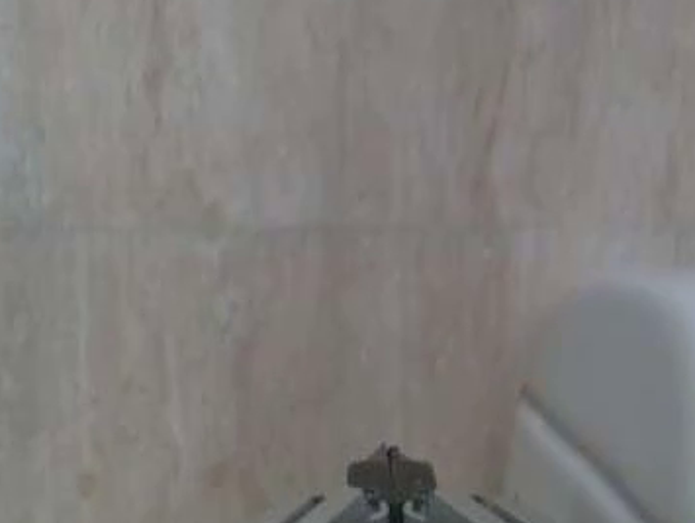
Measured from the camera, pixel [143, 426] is 331 millimeters away.
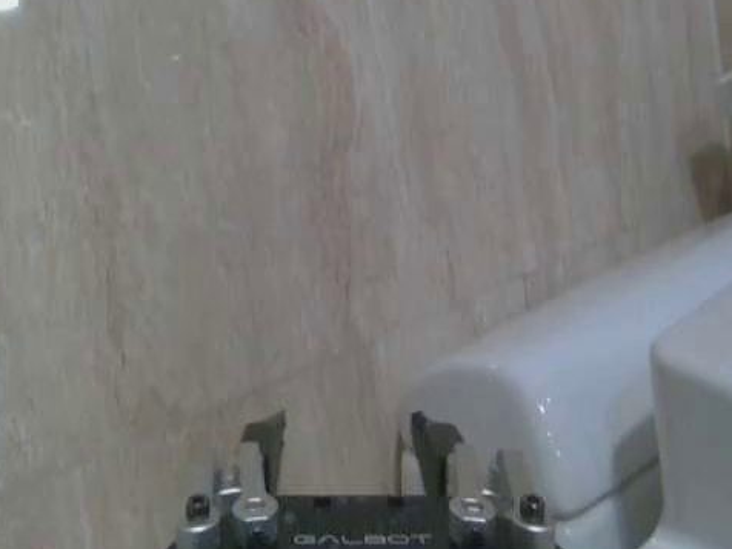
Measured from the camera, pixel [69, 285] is 305 millimeters away.
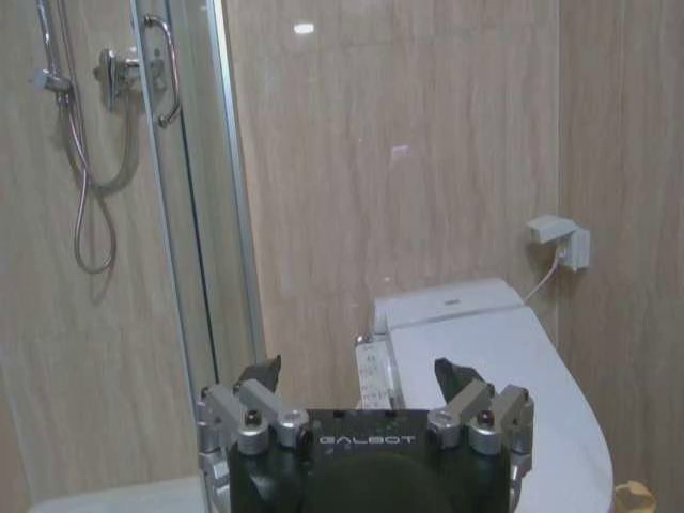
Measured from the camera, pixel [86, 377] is 1132 millimeters away.
